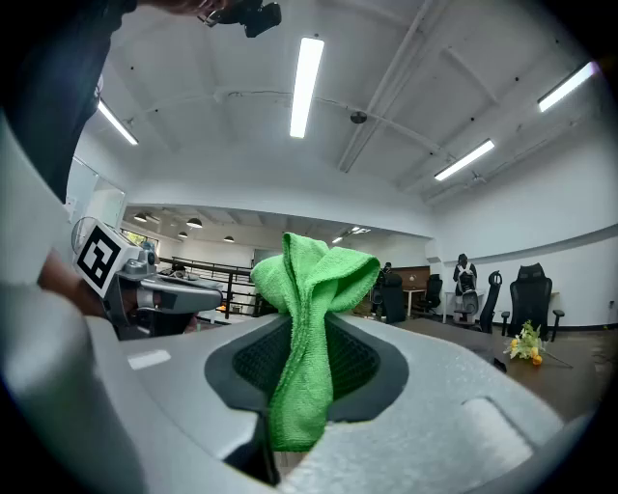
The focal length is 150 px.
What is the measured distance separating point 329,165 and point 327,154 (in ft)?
0.838

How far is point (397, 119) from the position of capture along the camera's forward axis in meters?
1.722

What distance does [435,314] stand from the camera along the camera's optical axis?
9.193ft

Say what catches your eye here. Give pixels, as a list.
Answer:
- cloth [306,327]

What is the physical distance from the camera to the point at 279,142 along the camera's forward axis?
2.604 meters

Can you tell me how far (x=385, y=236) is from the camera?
5563mm

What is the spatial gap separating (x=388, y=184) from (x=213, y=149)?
4288 mm

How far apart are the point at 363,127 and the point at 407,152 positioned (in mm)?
1102

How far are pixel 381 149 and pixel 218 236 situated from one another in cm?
691.0

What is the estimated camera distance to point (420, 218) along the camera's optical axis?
128.70 inches

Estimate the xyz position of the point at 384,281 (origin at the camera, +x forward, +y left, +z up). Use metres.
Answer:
(1.619, -0.903, -0.477)

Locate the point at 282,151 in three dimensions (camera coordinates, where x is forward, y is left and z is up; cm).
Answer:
(290.2, 60.3, 198.1)

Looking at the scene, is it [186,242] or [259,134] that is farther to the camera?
[186,242]

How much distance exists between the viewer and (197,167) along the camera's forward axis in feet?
8.474

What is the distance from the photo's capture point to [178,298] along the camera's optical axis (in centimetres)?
12.8

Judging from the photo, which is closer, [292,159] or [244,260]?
[292,159]

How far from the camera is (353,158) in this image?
2610mm

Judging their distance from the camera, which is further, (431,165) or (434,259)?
(434,259)
